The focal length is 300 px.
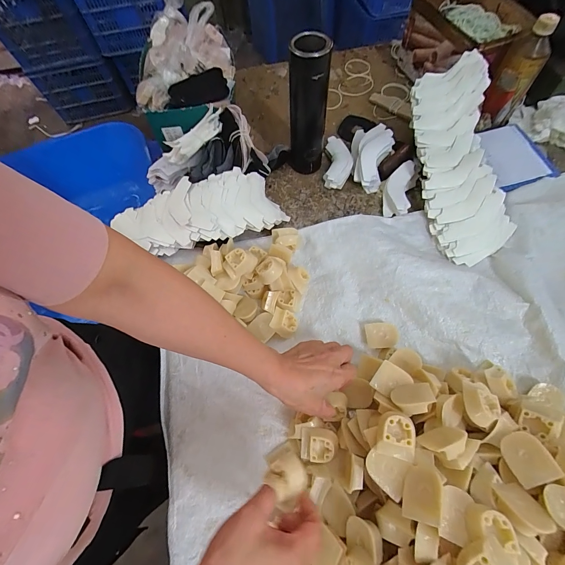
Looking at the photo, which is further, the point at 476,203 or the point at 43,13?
the point at 43,13

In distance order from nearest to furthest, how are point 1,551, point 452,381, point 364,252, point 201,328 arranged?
point 1,551
point 201,328
point 452,381
point 364,252

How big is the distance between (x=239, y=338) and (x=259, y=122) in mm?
600

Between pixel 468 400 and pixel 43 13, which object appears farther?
pixel 43 13

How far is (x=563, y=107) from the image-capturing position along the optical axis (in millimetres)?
636

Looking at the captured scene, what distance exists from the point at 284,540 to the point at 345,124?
742 mm

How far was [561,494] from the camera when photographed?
297 mm

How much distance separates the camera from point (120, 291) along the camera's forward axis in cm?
24.3

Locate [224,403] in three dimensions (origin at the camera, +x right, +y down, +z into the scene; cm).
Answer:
(-8.5, 17.5, 43.9)

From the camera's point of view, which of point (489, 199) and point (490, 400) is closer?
point (490, 400)

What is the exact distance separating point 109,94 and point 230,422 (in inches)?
78.15

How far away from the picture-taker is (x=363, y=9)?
1.66 metres

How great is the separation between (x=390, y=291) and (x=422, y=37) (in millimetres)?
602

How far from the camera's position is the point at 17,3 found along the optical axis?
1321 mm

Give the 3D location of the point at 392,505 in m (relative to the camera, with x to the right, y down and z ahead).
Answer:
(0.117, 0.236, 0.319)

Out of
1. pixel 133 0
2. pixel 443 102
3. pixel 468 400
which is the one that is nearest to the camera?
pixel 468 400

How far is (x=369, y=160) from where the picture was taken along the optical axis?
1.935 ft

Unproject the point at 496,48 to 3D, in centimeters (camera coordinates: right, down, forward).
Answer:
(41.2, -45.2, 58.1)

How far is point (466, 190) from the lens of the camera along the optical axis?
1.759 feet

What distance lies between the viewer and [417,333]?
1.548 ft

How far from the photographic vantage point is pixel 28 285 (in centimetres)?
20.2

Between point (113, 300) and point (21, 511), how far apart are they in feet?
0.48

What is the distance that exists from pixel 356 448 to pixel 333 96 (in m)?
0.76
